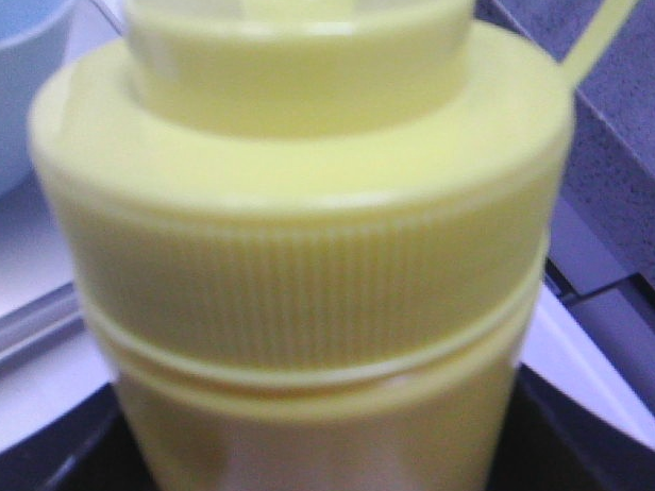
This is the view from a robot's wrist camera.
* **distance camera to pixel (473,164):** 2.4 in
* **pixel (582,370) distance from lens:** 12.6 in
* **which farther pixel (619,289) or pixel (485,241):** pixel (619,289)
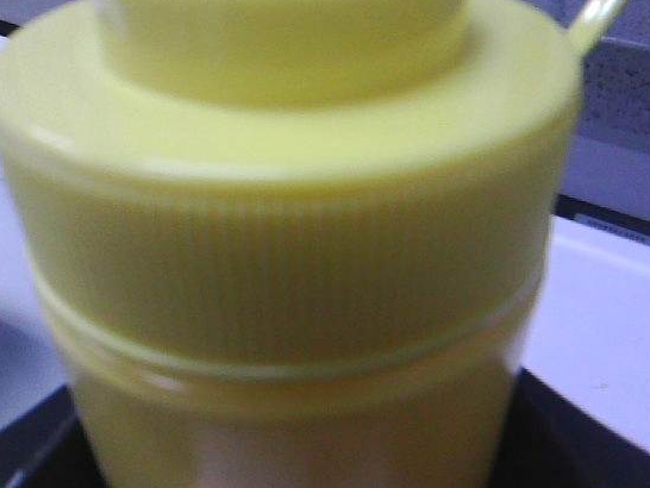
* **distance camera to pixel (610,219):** 12.5 in
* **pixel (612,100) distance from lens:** 10.4 in
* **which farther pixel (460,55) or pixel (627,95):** pixel (627,95)
